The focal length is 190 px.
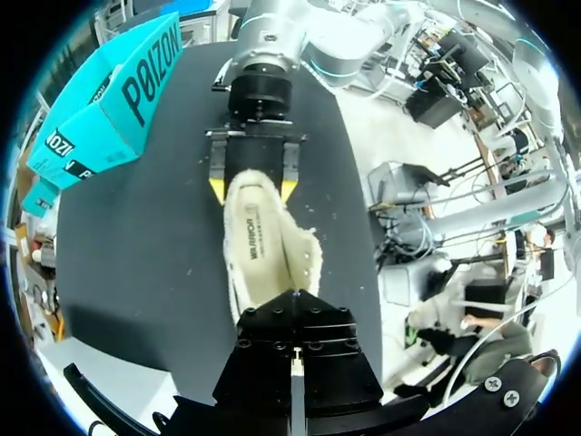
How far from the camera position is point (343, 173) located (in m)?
0.328

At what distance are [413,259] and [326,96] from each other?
0.957 meters

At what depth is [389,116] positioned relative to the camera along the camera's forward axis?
5.098 feet

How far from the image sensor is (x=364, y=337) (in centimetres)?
27.7

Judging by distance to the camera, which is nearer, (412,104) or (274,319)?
(274,319)

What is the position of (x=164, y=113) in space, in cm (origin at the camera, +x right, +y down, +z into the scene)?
(-25.0, -20.8, 25.7)

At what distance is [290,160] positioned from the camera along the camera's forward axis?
24.3cm

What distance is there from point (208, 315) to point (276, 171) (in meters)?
0.237

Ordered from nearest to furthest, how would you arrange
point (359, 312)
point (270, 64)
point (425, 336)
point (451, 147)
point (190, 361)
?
point (270, 64) < point (190, 361) < point (359, 312) < point (425, 336) < point (451, 147)

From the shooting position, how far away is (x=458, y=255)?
1402 mm

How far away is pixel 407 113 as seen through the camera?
1688mm

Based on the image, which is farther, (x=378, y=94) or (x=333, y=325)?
(x=378, y=94)

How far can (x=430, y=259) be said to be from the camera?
89.9 centimetres

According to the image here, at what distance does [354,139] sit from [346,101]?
17.58 inches

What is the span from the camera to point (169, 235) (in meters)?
0.230

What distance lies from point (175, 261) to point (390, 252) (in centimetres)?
106.2

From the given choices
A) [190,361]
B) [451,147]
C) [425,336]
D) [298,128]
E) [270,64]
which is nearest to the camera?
[270,64]

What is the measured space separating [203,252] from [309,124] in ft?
0.944

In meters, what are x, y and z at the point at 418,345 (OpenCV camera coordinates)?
(1.026, 1.029, 1.128)

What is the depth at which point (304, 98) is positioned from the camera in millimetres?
348

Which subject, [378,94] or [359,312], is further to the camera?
[378,94]

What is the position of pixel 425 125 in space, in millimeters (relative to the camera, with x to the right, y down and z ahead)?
(1623, -1226, 1781)

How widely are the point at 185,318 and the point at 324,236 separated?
241 millimetres
